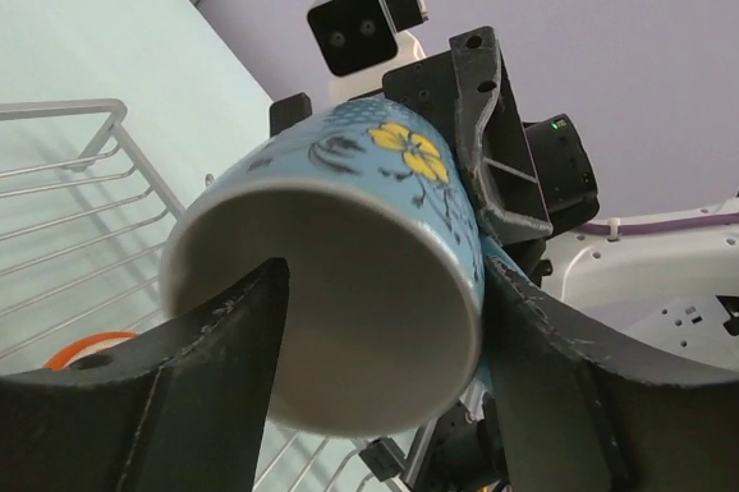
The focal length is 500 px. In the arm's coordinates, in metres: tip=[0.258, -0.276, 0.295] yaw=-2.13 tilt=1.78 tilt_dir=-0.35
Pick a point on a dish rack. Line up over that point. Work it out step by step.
Dish rack: pixel (77, 216)
Spot straight below the gripper: (331, 307)
Gap right in the picture ≈ -0.092 m
Gap up in the picture ≈ 0.228 m
Picture right, in the arm's axes = (cos(yaw), sin(yaw)) = (cos(-2.13), sin(-2.13)) = (-0.531, -0.848)
Picture up, in the arm's axes = (-sin(yaw), cos(yaw)) = (0.848, -0.531)
Move = gap right × picture right + gap up × picture up = -0.092 × (-0.531, -0.848) + 0.228 × (0.848, -0.531) = (0.242, -0.043) m
Target = tip + move = (0.258, -0.276) + (0.242, -0.043) = (0.500, -0.319) m
Distance to move = √(0.242² + (-0.043)²) = 0.246 m
Lined up before the move (within 0.02 m)? 0.246 ≥ 0.02, so no
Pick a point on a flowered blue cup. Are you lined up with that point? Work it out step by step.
Flowered blue cup: pixel (352, 194)
Spot straight below the gripper: (331, 307)
Gap right in the picture ≈ -0.034 m, ignoring height (the point only appears right of the landing spot because of the viewpoint)
Gap up in the picture ≈ -0.028 m, ignoring height (the point only appears above the landing spot because of the viewpoint)
Picture right, in the arm's axes = (cos(yaw), sin(yaw)) = (cos(-2.13), sin(-2.13)) = (-0.531, -0.848)
Picture up, in the arm's axes = (-sin(yaw), cos(yaw)) = (0.848, -0.531)
Move = gap right × picture right + gap up × picture up = -0.034 × (-0.531, -0.848) + (-0.028) × (0.848, -0.531) = (-0.006, 0.044) m
Target = tip + move = (0.258, -0.276) + (-0.006, 0.044) = (0.252, -0.232) m
Distance to move = √((-0.006)² + 0.044²) = 0.044 m
Lined up (within 0.02 m)? 0.044 ≥ 0.02, so no
